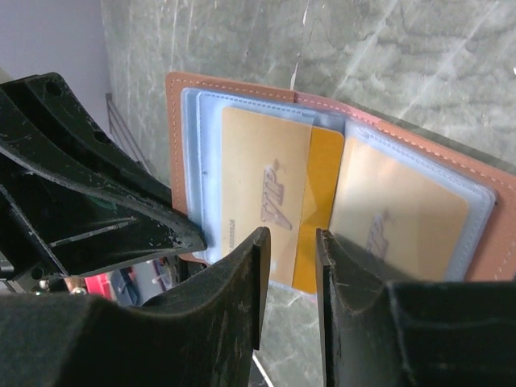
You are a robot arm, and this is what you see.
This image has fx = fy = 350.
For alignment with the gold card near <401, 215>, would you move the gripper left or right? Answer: right
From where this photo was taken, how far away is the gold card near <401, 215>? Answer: 4.8 inches
